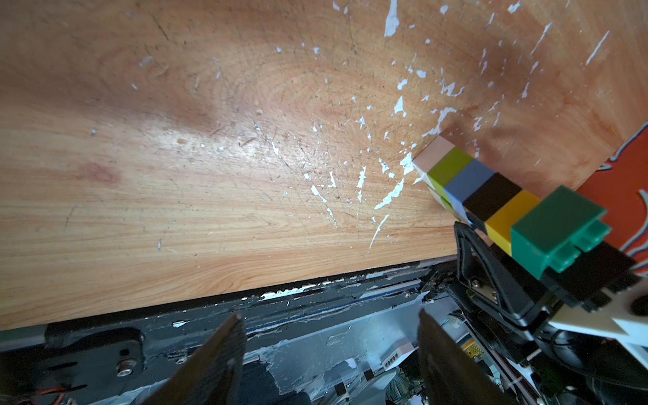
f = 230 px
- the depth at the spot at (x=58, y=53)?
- It's roughly 86 millimeters from the lens.
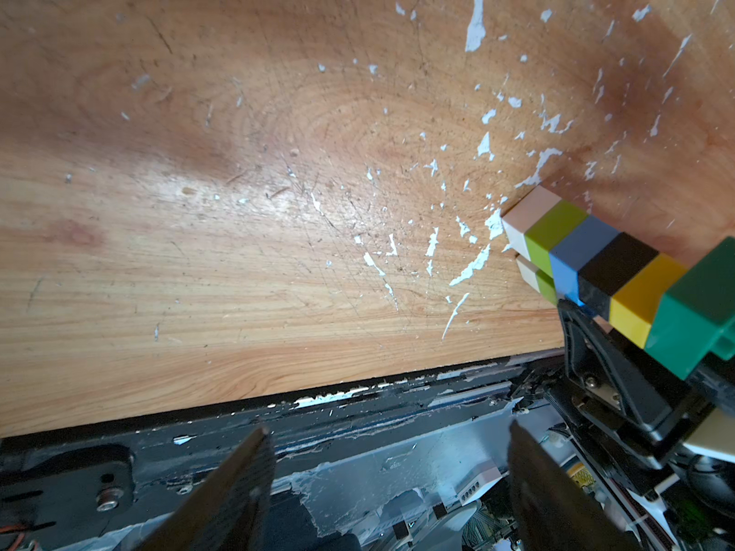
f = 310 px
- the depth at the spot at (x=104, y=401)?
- It's roughly 174 millimeters from the lens.
